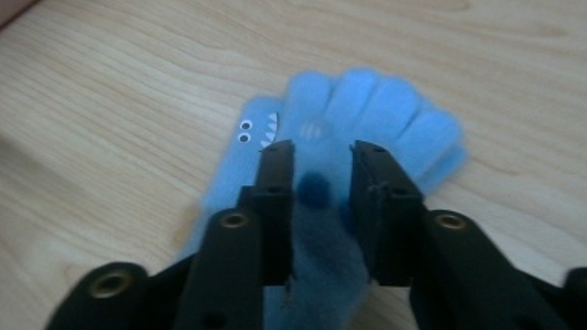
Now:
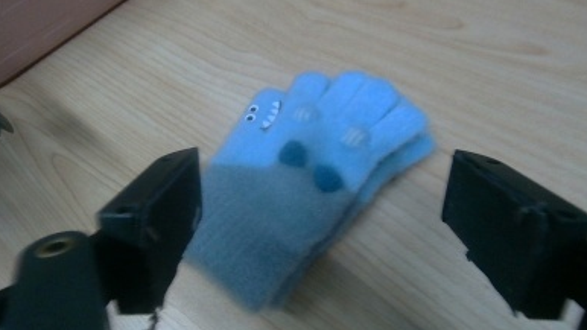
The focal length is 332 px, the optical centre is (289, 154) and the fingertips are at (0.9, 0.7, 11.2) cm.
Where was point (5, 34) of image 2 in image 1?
out of view
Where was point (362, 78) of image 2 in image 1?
[374, 78]
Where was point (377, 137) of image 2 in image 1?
[407, 153]
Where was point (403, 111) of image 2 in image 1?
[432, 118]
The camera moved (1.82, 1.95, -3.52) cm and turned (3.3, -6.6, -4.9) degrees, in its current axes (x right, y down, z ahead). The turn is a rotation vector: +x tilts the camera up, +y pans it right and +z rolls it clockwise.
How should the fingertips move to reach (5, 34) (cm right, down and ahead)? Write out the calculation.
In image 1: out of view, so can't triangulate
Estimated depth ≈ 22.0 cm
Right of the camera ≈ -19.1 cm
Down from the camera ≈ -8.1 cm
From the fingertips = (right, down, depth) − fingertips = (-19.1, -8.1, 22.0) − (0.9, 0.7, 11.2) = (-20.0, -8.8, 10.8) cm
Would the fingertips close on that exact spot? no
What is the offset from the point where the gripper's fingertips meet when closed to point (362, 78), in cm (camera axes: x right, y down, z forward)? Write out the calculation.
In image 1: (374, 78)
Lens distortion: small
Corrected for the turn = (374, 78) rotated by (-3.3, 6.6, 4.9) degrees = (421, 105)
Disparity in x = 421 − 362 = 59 px
Pixels from centre = 421 − 289 = 132 px
Depth = (focal length × move right − pixels from centre × move ahead) / disparity = (332 × 1.82 − 132 × (-3.52)) / 59 = (604.24 − (-464.64)) / 59 = 1068.88 / 59 = 18.1 cm
Right of the camera = (x − centre x) × depth / focal length = (362 − 289) × 18.1 / 332 = 4.0 cm
Down from the camera = (y − centre y) × depth / focal length = (78 − 154) × 18.1 / 332 = -4.1 cm
From the fingertips = (right, down, depth) − fingertips = (4.0, -4.1, 18.1) − (0.9, 0.7, 11.2) = (3.1, -4.8, 6.9) cm
Would the fingertips close on that exact spot? no
